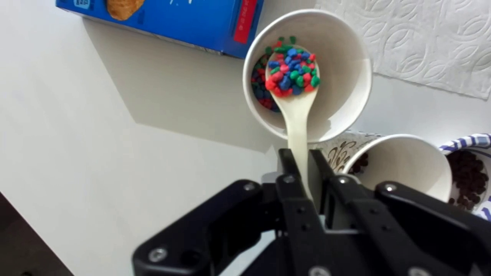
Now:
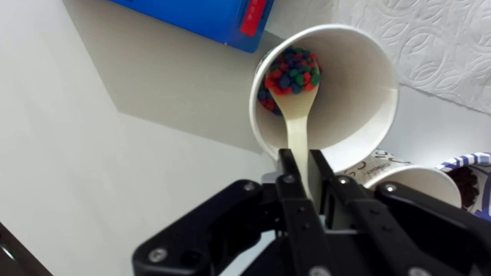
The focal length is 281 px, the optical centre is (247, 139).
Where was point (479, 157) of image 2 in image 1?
[476, 138]
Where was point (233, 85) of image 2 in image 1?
[233, 91]
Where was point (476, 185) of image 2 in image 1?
[484, 170]
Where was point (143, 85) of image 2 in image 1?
[156, 97]
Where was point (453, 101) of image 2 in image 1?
[443, 88]
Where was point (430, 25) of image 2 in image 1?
[407, 22]
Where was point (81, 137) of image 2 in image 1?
[104, 147]
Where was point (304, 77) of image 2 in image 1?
moved
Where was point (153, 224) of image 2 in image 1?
hidden
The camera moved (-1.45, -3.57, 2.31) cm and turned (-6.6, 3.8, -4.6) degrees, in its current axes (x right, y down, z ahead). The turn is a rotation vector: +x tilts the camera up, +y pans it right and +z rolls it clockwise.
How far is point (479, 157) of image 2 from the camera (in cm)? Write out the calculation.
Match in image 1: (476, 138)
Lens distortion: small
Without the rotation = (476, 138) rotated by (6.6, -3.8, 4.6) degrees = (448, 123)
Parallax in y = 123 − 157 = -34 px
Pixels from centre = 123 − 139 = -16 px
Depth = (focal length × move down − pixels from centre × move ahead) ÷ parallax = (281 × (-3.57) − (-16) × 2.31) ÷ (-34) = (-1003.17 − (-36.96)) ÷ (-34) = -966.21 ÷ (-34) = 28.4 cm
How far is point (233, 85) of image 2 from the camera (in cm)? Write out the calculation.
Match in image 1: (233, 91)
Lens distortion: small
Without the rotation = (233, 91) rotated by (6.6, -3.8, 4.6) degrees = (219, 55)
Parallax in y = 55 − 85 = -30 px
Pixels from centre = 55 − 139 = -84 px
Depth = (focal length × move down − pixels from centre × move ahead) ÷ parallax = (281 × (-3.57) − (-84) × 2.31) ÷ (-30) = (-1003.17 − (-194.04)) ÷ (-30) = -809.13 ÷ (-30) = 27.0 cm
